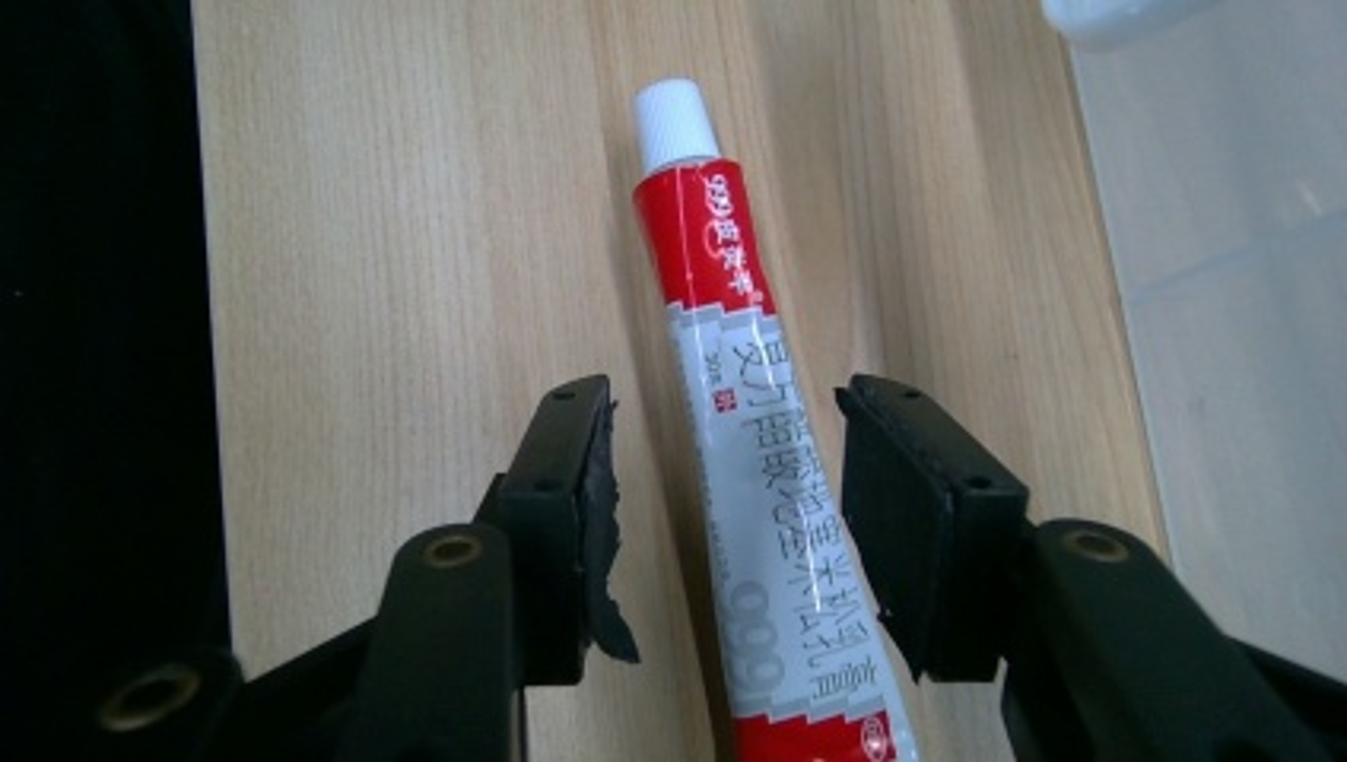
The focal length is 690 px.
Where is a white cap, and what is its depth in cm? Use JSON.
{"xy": [675, 131], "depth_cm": 12.5}
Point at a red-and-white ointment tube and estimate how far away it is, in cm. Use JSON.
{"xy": [814, 700], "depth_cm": 12.1}
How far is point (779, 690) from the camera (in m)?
0.120
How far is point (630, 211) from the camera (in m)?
0.142
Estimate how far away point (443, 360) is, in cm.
13.6
